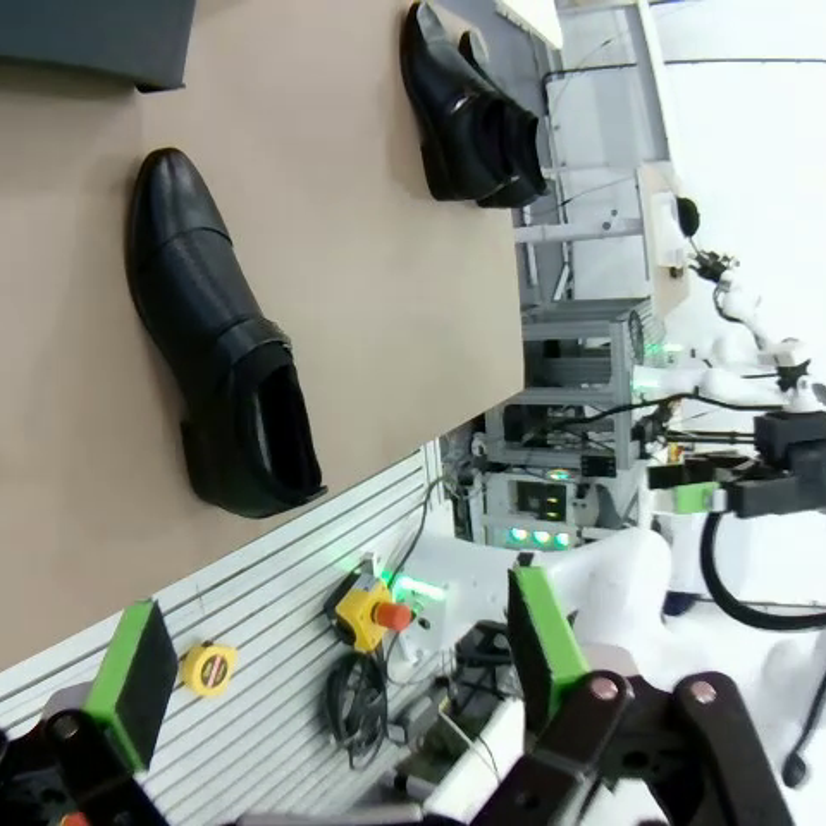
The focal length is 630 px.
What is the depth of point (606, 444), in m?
2.59
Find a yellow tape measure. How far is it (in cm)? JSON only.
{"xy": [210, 663], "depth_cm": 64.7}
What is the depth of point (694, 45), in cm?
279.2
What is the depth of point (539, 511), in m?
2.81
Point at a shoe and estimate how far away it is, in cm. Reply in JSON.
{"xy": [252, 463], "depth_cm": 41.1}
